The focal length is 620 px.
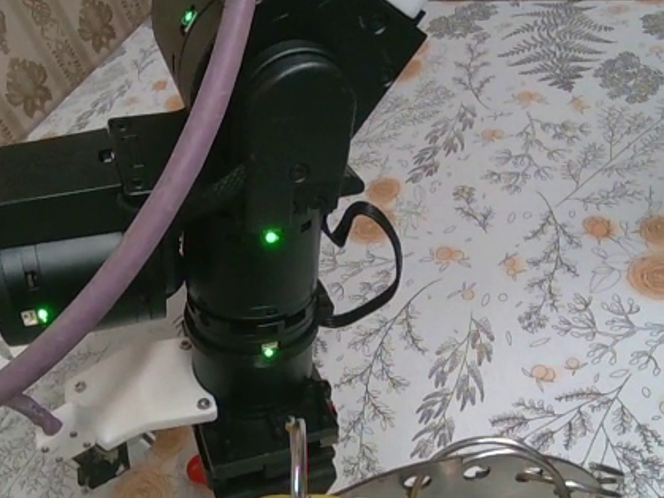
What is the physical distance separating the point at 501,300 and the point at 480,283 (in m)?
0.020

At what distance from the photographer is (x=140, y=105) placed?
2.283 feet

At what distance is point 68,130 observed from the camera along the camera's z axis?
2.263 feet

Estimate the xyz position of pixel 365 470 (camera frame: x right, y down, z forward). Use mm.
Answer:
(19, 129, 354)

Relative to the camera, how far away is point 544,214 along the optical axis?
46.7 cm

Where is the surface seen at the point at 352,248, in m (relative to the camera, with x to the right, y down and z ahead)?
(0.015, 0.000, 0.480)

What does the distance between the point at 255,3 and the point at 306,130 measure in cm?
3.7

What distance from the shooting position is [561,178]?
490 millimetres

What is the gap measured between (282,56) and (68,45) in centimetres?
72.2

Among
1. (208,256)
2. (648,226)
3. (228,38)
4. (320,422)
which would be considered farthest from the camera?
(648,226)

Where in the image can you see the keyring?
(297, 463)

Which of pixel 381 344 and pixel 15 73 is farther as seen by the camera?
pixel 15 73

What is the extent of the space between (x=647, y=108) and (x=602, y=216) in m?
0.130

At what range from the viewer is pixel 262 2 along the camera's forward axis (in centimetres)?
16.9

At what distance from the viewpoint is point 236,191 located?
19.7 centimetres

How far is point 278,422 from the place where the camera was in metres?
0.268

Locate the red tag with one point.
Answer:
(197,470)

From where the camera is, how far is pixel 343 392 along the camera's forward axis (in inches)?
15.47

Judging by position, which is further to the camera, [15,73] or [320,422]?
[15,73]
